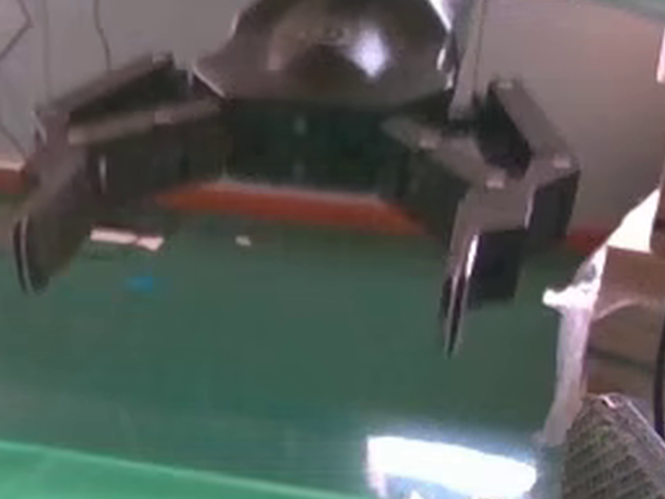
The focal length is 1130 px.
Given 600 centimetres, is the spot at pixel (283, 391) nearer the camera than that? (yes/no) Yes
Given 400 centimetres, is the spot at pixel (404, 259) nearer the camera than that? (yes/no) Yes
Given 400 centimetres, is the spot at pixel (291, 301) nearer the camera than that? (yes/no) Yes
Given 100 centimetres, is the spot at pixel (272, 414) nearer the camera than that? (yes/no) No
